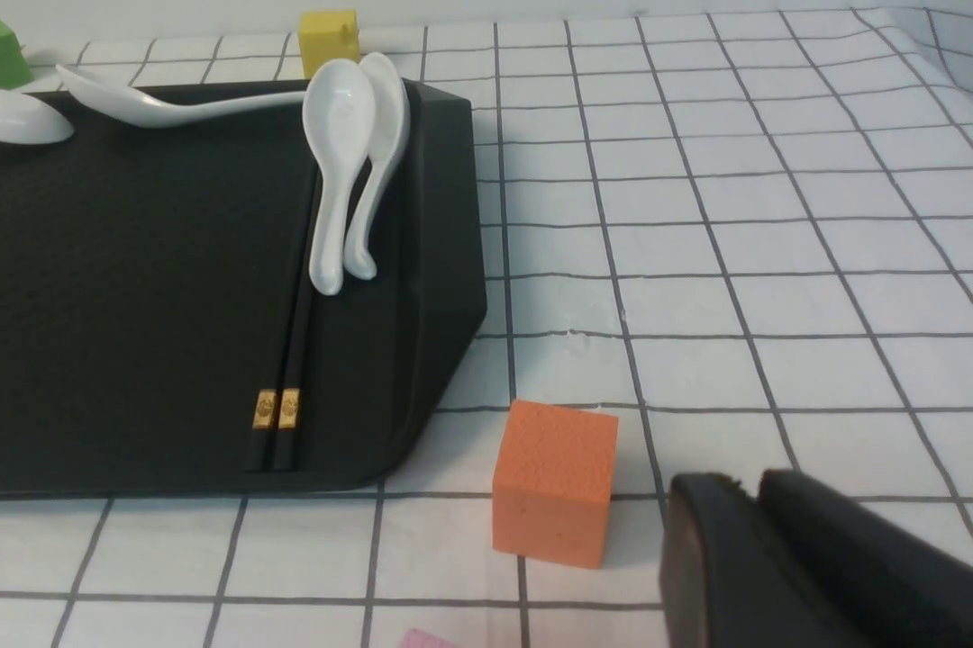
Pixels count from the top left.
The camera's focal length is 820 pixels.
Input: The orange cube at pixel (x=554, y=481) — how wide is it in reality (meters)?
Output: 0.035 meters
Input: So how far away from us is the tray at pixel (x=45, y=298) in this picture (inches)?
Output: 14.9 inches
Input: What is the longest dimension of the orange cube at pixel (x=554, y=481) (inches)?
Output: 2.0 inches
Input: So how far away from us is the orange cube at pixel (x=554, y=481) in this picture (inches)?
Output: 9.6 inches
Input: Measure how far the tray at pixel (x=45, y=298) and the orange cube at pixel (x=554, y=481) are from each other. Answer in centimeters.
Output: 25.9 centimeters
